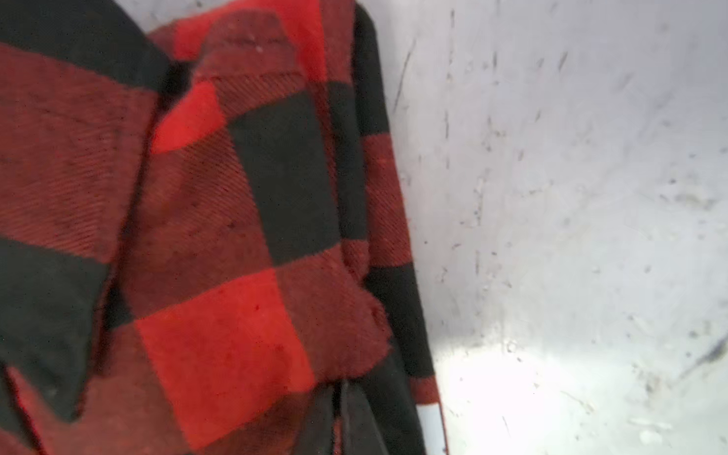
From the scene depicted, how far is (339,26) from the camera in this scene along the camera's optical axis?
0.083 m

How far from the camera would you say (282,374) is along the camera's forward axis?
0.288 feet

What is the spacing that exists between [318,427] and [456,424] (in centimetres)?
6.8

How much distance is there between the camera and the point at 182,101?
7.0 centimetres

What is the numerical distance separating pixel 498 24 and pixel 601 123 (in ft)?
0.126

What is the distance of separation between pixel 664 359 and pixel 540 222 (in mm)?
53

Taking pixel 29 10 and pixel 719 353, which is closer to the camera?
pixel 29 10

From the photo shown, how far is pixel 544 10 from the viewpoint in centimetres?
9.4

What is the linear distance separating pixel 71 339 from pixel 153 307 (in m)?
0.019

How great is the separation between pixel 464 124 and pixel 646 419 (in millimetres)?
103

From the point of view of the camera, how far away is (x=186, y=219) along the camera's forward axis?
7.6 centimetres

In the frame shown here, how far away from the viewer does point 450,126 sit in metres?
0.103

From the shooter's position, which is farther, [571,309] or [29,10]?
[571,309]

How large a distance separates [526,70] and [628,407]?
0.337 feet

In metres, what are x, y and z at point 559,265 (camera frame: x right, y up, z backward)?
(0.059, -0.011, -0.108)

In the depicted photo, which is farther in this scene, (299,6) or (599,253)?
(599,253)

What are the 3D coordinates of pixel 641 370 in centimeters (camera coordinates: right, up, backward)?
(8.4, -4.0, -11.1)

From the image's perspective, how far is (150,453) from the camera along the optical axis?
0.290 ft

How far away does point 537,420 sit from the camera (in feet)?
0.392

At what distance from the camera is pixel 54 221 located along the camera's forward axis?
68 millimetres

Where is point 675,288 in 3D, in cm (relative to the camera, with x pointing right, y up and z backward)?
(8.9, -1.6, -10.5)
